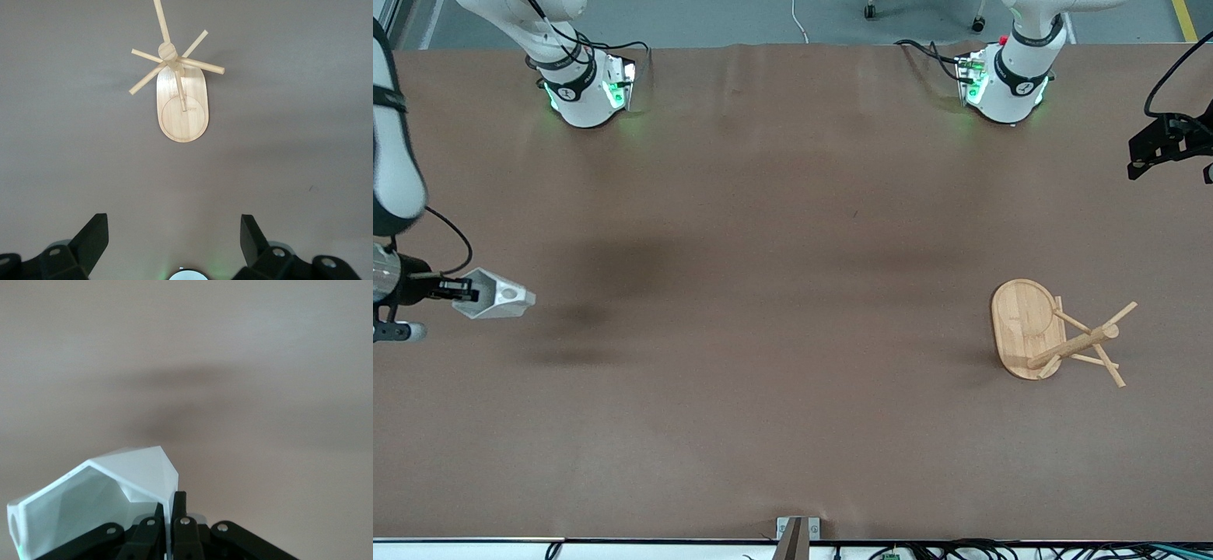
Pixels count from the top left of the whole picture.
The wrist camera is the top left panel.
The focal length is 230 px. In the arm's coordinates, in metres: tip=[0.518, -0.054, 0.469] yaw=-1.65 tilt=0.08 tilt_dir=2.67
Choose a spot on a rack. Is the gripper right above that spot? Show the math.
Rack: pixel (179, 87)
Where the gripper would land: (189, 137)
Offset right in the picture ≈ -0.014 m
Offset up in the picture ≈ 0.122 m
Picture right, in the arm's axes = (cos(yaw), sin(yaw)) = (cos(-1.65), sin(-1.65)) = (-0.079, -0.997)
Picture up, in the arm's axes = (-sin(yaw), cos(yaw)) = (0.997, -0.079)
Move = offset right × picture right + offset up × picture up = -0.014 × (-0.079, -0.997) + 0.122 × (0.997, -0.079) = (0.123, 0.004) m
New position = tip + move = (0.518, -0.054) + (0.123, 0.004) = (0.641, -0.050) m
Distance to move = √(0.123² + 0.004²) = 0.123 m
Lined up (within 0.02 m)? 0.123 ≥ 0.02, so no
